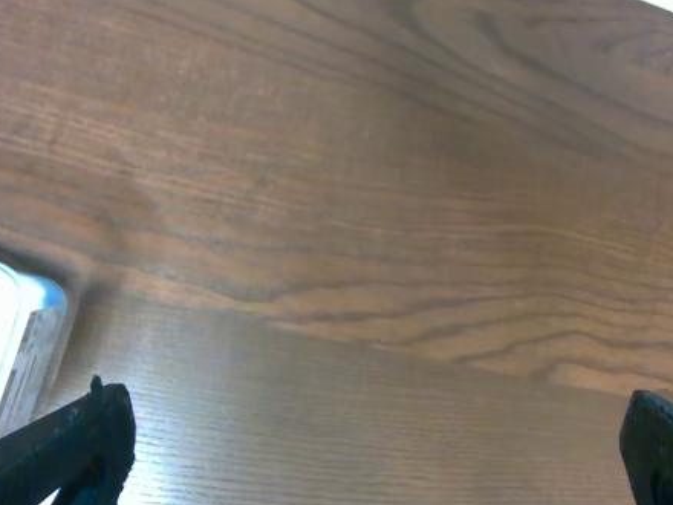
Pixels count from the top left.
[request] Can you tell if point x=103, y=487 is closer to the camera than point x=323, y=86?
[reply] yes
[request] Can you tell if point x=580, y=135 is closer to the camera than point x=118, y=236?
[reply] no
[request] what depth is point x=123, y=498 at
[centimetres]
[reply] 34.0 cm
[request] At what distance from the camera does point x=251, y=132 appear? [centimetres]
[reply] 36.9 cm
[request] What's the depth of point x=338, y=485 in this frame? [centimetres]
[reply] 35.8 cm
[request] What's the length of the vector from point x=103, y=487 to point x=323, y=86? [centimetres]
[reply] 33.5 cm
